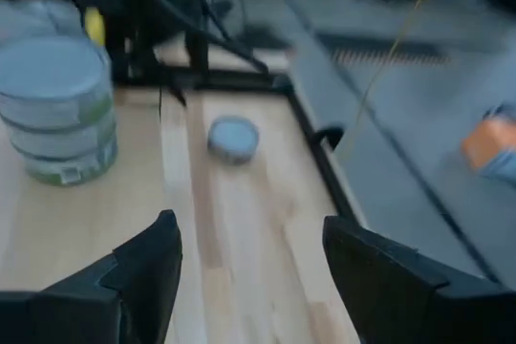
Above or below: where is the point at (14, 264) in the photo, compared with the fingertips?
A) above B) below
B
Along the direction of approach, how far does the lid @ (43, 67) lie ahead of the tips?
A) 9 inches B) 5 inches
B
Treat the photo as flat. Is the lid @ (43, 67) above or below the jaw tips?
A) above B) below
A
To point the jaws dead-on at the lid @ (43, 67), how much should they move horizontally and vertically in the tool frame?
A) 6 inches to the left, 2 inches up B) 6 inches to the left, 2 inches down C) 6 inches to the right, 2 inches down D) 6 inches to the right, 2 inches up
A
